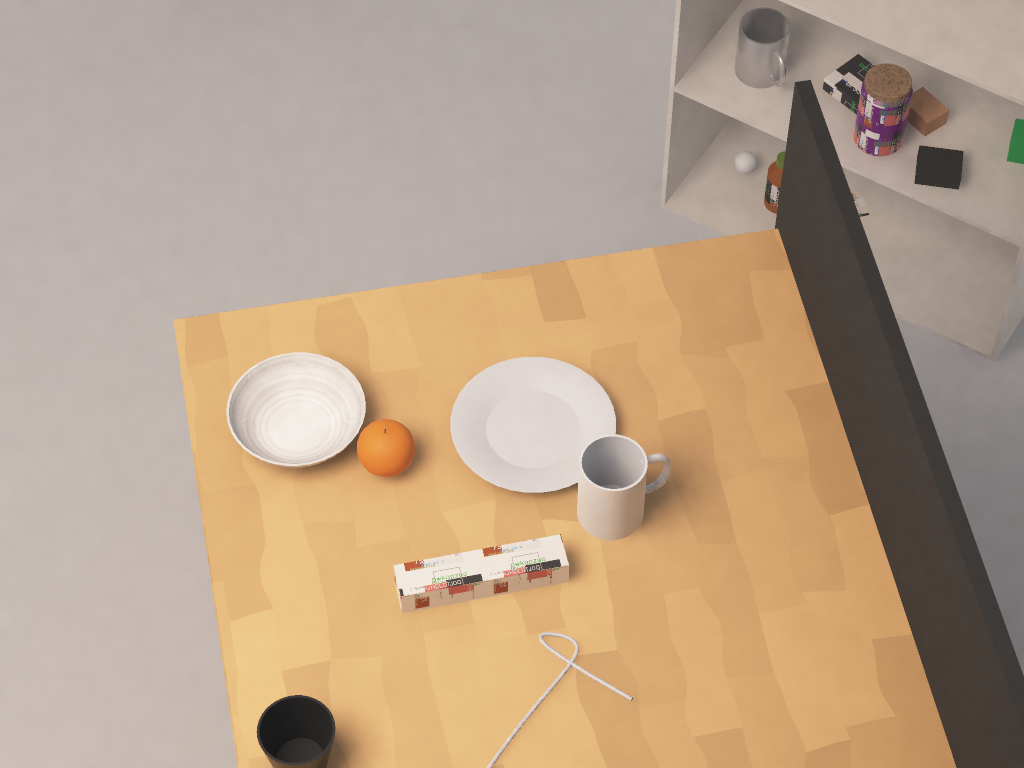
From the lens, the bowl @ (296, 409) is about 3.10 metres away.
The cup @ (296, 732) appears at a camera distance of 2.82 metres.
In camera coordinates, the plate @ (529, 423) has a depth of 3.09 metres.
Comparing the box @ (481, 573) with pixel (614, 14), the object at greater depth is pixel (614, 14).
